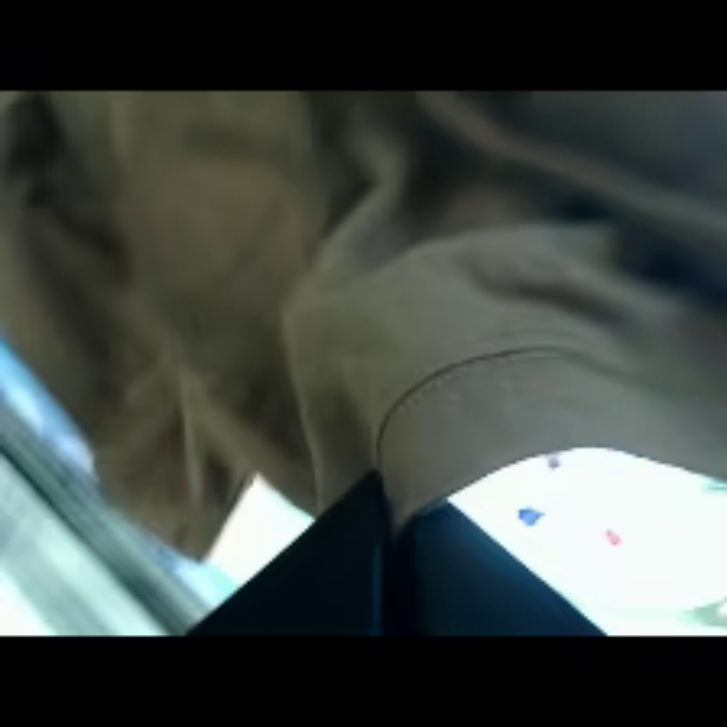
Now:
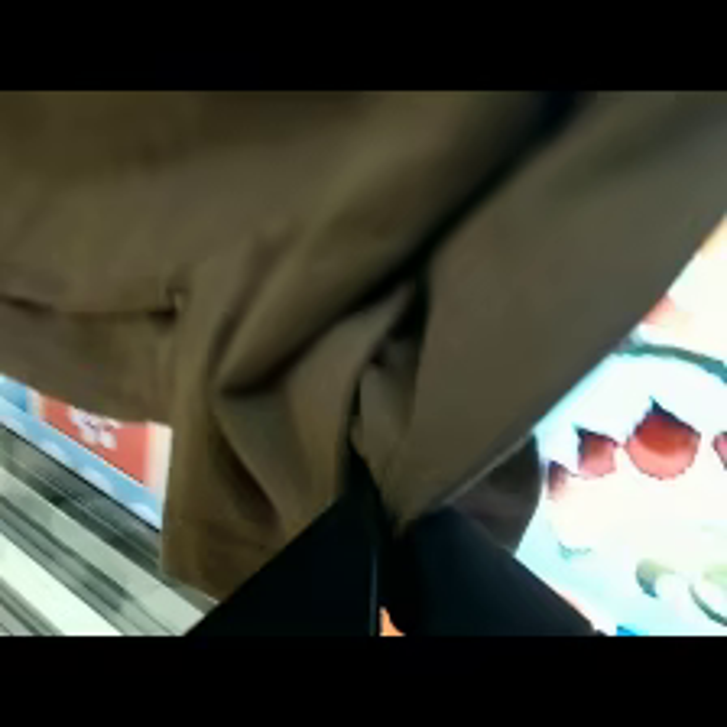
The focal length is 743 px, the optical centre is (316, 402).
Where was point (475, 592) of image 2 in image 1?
on the gripper
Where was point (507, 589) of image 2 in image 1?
on the gripper
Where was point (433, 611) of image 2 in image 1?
on the gripper
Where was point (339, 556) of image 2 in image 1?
on the gripper
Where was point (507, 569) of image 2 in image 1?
on the gripper
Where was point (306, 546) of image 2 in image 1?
on the gripper
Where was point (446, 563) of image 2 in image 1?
on the gripper
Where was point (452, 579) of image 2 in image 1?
on the gripper
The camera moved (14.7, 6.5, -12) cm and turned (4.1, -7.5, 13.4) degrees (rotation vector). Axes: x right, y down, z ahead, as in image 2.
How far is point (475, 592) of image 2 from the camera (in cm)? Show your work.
In image 1: it moves with the camera, so can't triangulate
Estimated depth ≈ 10.8 cm
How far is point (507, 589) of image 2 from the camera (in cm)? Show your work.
In image 1: it moves with the camera, so can't triangulate
Estimated depth ≈ 11.0 cm
